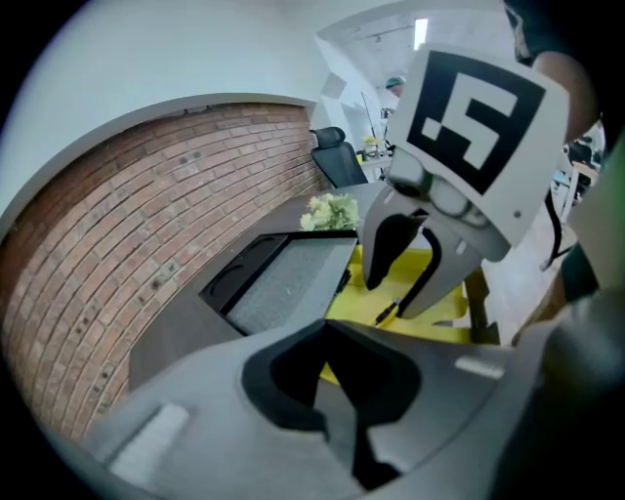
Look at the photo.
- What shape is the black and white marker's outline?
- It is roughly square.
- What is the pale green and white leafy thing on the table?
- A bunch of flowers
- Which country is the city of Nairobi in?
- Nairobi is in Kenya.
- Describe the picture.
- A fisheye view shows grey grippers with black-lined jaws over a dark table with a yellow tray, a black-edged grey tray and flowers, beside a brick wall in an office-like room.
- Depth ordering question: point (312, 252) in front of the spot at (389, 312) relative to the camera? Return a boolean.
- False
